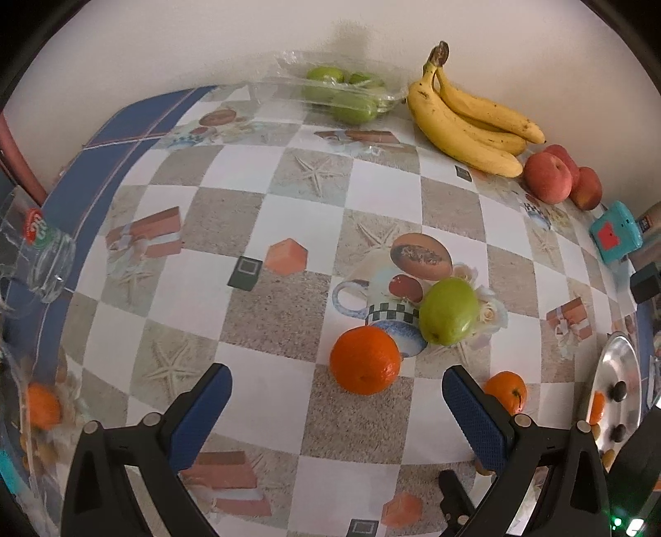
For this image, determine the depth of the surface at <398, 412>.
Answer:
15.0 centimeters.
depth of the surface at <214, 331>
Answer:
15.8 centimeters.
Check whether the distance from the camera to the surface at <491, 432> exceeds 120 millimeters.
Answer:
No.
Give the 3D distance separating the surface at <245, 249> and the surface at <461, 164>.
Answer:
25.7 centimeters.
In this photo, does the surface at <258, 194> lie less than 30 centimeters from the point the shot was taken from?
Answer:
Yes.
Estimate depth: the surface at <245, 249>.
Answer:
18.1 centimeters.
